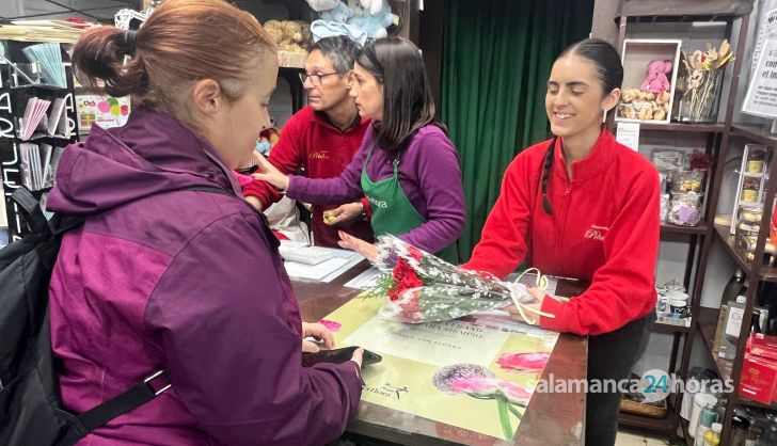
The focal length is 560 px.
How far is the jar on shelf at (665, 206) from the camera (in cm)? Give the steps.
Edge pixels: (665, 193), (664, 221)
Physical size ≈ 12.3 cm
Apparent size = sqrt((665 - 664)^2 + (221 - 193)^2) = 28 px
Distance from the camera = focal length * physical size / apparent size = 560 * 12.3 / 28 = 246.0 cm
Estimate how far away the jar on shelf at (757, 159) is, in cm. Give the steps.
Edge pixels: (757, 148), (754, 173)
Physical size ≈ 9.8 cm
Apparent size = sqrt((757 - 754)^2 + (173 - 148)^2) = 25 px
Distance from the camera = focal length * physical size / apparent size = 560 * 9.8 / 25 = 219.5 cm
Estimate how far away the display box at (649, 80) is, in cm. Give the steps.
Edge pixels: (649, 39), (649, 122)
Physical size ≈ 35.7 cm
Apparent size = 122 - 39 = 83 px
Distance from the camera = focal length * physical size / apparent size = 560 * 35.7 / 83 = 240.9 cm
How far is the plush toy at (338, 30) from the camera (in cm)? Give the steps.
Edge pixels: (310, 29), (367, 34)
Physical size ≈ 24.2 cm
Apparent size = sqrt((367 - 310)^2 + (34 - 29)^2) = 57 px
Distance from the camera = focal length * physical size / apparent size = 560 * 24.2 / 57 = 237.8 cm
